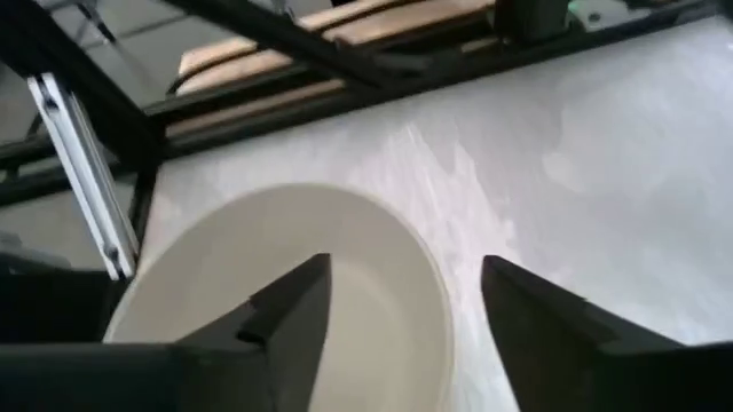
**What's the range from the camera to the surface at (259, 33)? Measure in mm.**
290

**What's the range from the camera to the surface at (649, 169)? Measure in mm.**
279

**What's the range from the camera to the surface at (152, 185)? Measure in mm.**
389

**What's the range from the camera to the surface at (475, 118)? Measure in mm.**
349

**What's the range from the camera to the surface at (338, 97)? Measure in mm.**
382

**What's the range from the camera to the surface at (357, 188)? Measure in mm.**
331

